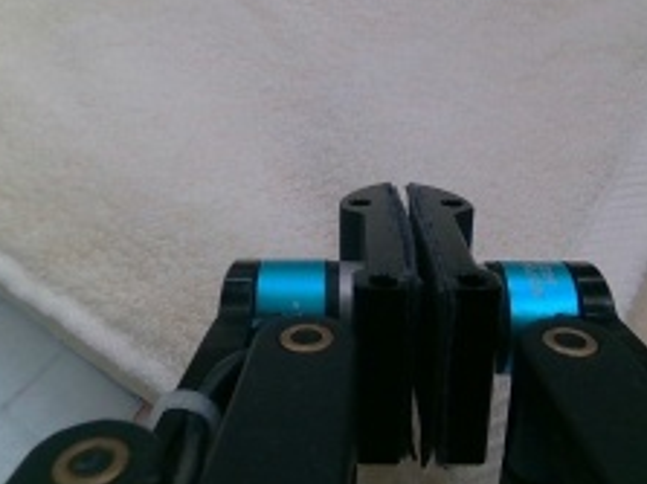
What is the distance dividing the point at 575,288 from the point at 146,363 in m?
0.10

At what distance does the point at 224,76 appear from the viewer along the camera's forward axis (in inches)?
7.99

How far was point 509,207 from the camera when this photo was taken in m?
0.18

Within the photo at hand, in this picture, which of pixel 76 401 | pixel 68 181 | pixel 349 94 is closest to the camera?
pixel 76 401

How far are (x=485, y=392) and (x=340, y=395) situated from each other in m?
0.03

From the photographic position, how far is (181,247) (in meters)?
0.17

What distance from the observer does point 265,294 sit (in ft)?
0.29

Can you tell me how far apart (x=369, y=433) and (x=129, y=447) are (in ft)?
0.11

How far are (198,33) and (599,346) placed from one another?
0.588ft

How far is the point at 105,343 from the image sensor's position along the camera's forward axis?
0.15 metres

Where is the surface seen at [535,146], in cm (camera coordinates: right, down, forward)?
(6.7, -3.1, 19.7)

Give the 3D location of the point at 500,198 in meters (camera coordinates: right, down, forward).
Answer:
(0.052, -0.013, 0.185)

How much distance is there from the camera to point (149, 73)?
0.20 m

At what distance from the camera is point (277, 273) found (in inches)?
3.50

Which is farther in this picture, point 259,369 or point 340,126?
point 340,126

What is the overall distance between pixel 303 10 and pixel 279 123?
5.4 cm

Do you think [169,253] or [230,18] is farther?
[230,18]

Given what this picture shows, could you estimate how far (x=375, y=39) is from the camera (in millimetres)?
218

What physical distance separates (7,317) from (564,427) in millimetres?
145

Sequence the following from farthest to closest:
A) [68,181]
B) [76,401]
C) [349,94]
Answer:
[349,94]
[68,181]
[76,401]

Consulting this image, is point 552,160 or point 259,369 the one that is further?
point 552,160

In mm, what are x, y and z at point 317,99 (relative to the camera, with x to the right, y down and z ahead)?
(-2, -46, 200)

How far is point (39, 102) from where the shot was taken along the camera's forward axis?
7.57 inches
